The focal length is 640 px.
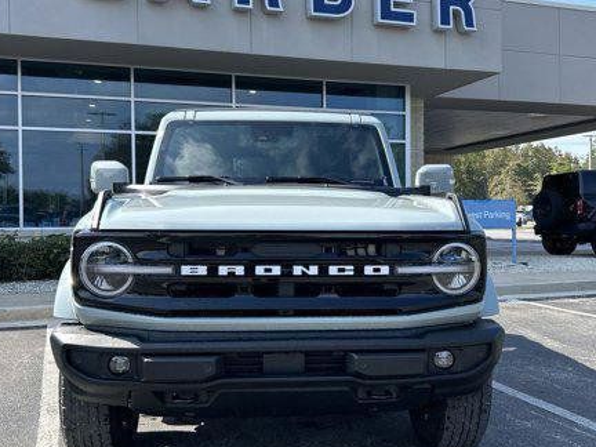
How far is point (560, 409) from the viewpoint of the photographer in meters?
4.45

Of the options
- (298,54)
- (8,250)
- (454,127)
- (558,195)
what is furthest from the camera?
(454,127)

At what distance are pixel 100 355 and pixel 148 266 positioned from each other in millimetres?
429

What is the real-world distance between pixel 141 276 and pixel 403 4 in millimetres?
11924

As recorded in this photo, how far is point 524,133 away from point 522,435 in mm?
24498

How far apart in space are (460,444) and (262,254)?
1595 mm

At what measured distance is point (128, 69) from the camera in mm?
13748

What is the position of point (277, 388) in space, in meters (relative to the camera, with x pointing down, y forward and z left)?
(0.71, 2.75, 0.09)

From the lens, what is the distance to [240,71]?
46.3 ft

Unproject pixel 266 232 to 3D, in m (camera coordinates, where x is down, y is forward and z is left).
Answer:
(0.04, 2.87, 0.14)

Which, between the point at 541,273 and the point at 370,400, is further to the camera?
the point at 541,273

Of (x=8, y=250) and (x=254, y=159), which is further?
(x=8, y=250)

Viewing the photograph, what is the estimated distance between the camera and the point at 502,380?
5171 mm

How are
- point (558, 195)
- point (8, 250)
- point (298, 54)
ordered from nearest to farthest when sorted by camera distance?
point (8, 250) → point (298, 54) → point (558, 195)

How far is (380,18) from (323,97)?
7.91ft

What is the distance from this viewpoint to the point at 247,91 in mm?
14394

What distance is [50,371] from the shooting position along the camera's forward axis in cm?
557

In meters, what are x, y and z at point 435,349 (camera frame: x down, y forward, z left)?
(0.56, 2.84, -0.61)

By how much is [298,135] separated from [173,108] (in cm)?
1020

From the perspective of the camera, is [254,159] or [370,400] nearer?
[370,400]

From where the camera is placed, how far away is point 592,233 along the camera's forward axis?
14.5 m

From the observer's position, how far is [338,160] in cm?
442

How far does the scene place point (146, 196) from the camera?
3.47 metres
